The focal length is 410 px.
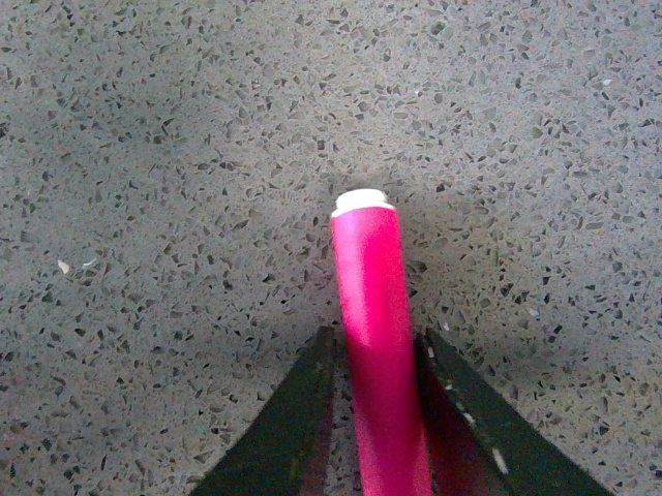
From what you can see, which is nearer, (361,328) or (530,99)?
(361,328)

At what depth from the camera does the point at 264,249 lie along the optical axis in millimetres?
106

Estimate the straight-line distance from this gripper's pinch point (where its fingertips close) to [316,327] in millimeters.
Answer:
13

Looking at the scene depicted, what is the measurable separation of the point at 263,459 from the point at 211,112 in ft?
0.28

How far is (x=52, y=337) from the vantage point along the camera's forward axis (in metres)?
0.10

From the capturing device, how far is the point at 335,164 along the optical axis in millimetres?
109

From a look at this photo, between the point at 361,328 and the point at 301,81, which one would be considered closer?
the point at 361,328

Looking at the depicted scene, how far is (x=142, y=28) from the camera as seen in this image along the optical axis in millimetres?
110

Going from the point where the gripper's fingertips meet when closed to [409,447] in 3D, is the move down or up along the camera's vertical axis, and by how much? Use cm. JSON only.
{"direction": "down", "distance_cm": 1.9}

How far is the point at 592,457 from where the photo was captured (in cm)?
10.5

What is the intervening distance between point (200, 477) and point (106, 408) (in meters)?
0.03

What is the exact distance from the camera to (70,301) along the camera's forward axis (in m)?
0.10

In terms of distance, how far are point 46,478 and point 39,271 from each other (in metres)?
0.05

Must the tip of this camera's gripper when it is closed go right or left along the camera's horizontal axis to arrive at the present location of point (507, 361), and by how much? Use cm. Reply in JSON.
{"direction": "right", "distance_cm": 3.8}

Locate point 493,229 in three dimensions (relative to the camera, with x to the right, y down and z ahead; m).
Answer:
(0.043, -0.006, 0.110)

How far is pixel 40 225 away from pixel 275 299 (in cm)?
6.3

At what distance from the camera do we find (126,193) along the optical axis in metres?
0.11

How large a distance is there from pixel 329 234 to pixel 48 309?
0.240ft

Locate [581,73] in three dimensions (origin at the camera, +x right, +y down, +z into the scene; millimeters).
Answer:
(70, -50, 114)

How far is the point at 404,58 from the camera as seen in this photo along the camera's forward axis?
11.2 cm

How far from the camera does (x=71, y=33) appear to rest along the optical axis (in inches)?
4.27

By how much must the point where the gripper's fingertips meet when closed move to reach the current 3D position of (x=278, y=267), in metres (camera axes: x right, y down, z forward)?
(-0.021, -0.019, 0.005)

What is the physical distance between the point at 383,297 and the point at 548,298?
50mm

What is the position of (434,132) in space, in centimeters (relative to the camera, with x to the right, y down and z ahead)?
(2.8, -3.3, 11.1)
